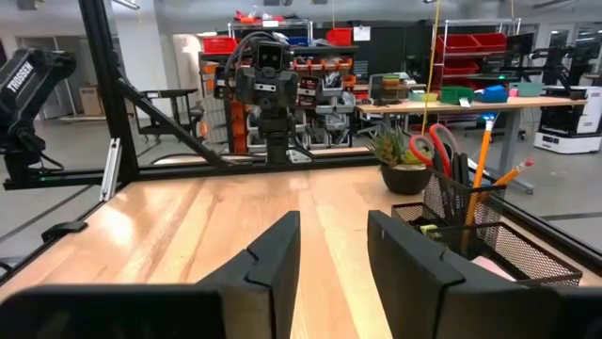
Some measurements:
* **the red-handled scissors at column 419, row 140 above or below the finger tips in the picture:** above
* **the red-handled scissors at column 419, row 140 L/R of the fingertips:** right
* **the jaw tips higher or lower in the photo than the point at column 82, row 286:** higher
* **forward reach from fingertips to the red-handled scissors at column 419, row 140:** 14.2 in
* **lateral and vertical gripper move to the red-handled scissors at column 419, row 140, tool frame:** 6.7 in right, 2.6 in down
